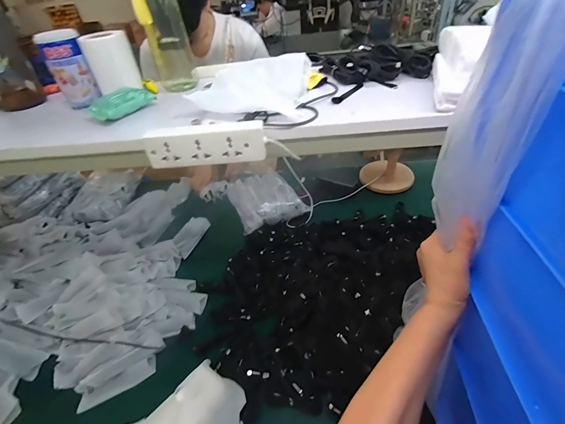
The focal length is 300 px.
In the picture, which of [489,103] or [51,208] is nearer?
[489,103]

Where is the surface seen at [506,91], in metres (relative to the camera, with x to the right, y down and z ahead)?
(0.172, -0.092, 0.230)

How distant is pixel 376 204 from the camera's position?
39.18 inches

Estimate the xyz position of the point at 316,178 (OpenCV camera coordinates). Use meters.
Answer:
(0.125, -0.122, 1.085)

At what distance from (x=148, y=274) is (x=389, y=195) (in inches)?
31.18

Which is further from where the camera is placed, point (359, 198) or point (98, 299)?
point (359, 198)

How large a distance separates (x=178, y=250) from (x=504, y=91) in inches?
33.76

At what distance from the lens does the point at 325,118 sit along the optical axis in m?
0.442

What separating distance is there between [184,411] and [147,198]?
30.25 inches

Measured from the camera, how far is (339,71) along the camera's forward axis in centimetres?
55.4

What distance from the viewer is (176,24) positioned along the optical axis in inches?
21.72

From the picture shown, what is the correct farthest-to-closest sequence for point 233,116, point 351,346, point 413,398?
point 351,346 > point 233,116 > point 413,398

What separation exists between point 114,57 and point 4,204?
2.647ft

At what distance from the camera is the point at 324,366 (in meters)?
0.615

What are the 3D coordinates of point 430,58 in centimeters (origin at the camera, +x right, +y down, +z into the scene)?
(25.6, -26.7, 51.9)

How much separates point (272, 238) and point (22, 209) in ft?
2.841

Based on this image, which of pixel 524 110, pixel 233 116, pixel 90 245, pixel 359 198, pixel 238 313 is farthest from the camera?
pixel 359 198

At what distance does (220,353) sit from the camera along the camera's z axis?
2.166 ft

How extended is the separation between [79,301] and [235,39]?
908mm

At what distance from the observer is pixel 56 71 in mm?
526

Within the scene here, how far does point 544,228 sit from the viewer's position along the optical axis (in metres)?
0.238

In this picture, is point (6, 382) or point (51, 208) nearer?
point (6, 382)

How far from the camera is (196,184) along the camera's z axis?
1.145m
